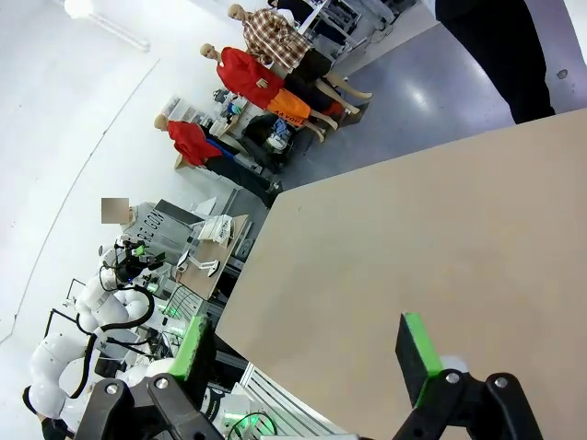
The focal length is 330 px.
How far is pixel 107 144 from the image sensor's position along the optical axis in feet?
12.245

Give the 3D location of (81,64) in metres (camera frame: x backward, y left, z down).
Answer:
(-3.475, 2.821, -2.078)

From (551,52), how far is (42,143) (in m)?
5.102

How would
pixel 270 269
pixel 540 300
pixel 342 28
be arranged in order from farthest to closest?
pixel 342 28 → pixel 270 269 → pixel 540 300

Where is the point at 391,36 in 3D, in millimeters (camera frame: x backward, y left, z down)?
(-3580, -1200, -2276)

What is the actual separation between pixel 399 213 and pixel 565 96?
148.4 cm

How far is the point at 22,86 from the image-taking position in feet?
10.023

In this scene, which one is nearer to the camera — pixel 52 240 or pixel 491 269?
pixel 491 269

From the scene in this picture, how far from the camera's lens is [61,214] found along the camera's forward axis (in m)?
3.450

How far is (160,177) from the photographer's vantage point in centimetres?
410.5

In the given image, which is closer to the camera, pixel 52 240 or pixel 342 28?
pixel 52 240

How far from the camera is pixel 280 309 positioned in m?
0.865

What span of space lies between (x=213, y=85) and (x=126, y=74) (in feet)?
4.107

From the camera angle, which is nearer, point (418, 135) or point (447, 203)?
point (447, 203)

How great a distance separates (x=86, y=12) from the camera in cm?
339.7

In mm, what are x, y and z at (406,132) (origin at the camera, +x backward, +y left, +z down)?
(-2383, -859, -671)

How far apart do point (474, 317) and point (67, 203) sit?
4359 mm

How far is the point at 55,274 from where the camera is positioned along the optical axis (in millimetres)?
3396

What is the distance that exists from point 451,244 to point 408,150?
190.2 cm

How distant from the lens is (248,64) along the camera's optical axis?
2.972 metres

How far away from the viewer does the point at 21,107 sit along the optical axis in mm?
3084

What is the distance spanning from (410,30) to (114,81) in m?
3.740

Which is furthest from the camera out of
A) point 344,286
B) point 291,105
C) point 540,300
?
point 291,105
